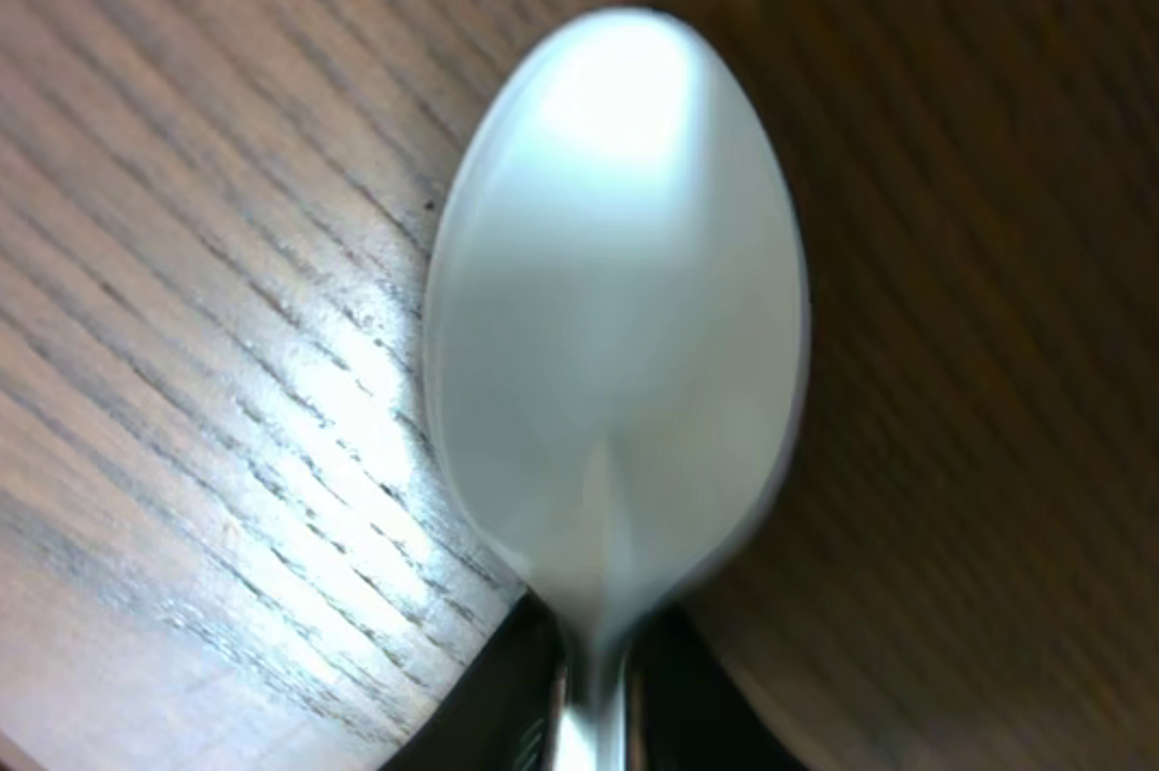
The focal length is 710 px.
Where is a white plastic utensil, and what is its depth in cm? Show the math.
Position in the image: (618, 304)
Opposite edges: (426, 379), (800, 399)
Size in the image = √((800 − 426)² + (399 − 379)²) = 375 px
Actual size ≈ 4.2 cm
Depth = focal length × actual size ÷ size in the image = 710 × 4.2 ÷ 375 = 8.0 cm
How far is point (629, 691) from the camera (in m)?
0.08
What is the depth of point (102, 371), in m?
0.08
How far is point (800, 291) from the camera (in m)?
0.07
